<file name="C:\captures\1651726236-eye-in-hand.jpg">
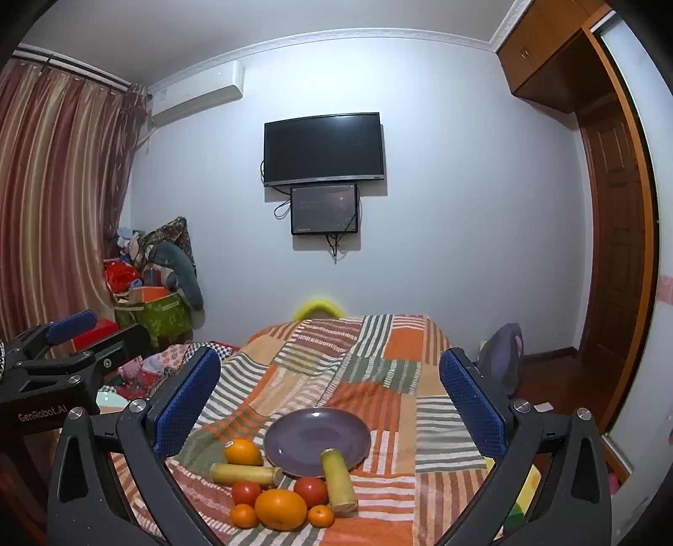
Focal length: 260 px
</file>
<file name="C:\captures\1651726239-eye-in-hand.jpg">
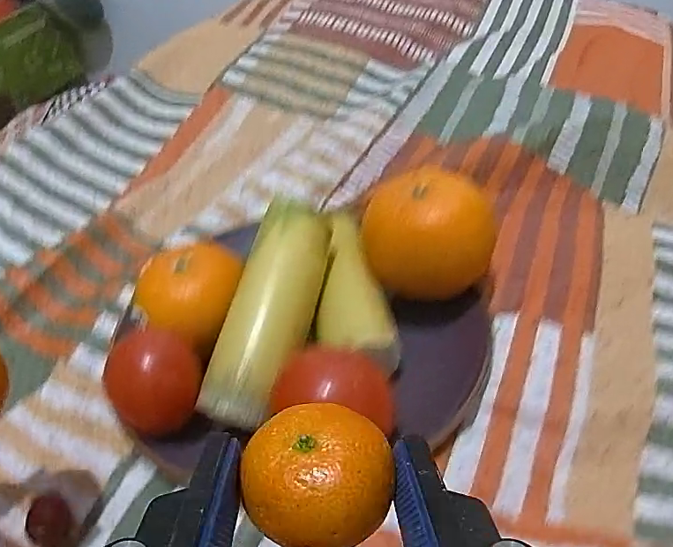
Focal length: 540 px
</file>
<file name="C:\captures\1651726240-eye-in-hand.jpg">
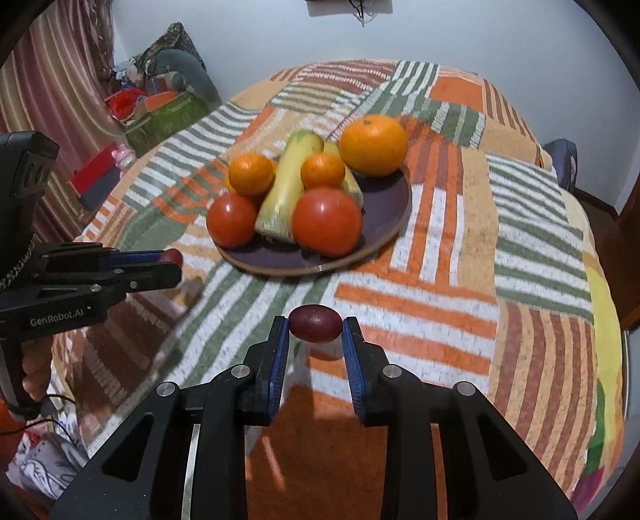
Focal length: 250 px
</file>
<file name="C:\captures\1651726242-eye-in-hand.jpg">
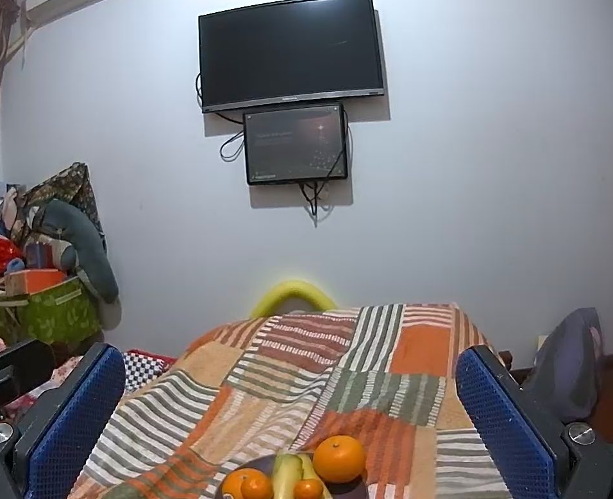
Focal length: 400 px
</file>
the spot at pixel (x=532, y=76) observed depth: 1351 mm.
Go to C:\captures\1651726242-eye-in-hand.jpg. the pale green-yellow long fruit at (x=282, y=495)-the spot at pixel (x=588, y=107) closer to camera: The pale green-yellow long fruit at (x=282, y=495).
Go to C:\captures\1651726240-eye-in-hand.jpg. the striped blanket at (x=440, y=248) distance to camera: 181 mm.
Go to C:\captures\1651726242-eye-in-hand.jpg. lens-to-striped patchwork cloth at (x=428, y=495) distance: 411 mm.
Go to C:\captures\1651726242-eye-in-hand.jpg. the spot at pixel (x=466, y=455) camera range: 482 mm.
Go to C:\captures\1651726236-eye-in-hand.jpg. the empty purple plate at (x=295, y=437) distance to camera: 425 mm.
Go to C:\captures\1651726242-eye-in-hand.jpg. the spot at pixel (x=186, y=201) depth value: 1652 mm.
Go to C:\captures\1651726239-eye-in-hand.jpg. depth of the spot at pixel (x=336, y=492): 102 mm.
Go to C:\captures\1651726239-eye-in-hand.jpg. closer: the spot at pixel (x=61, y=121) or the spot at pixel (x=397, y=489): The spot at pixel (x=397, y=489).
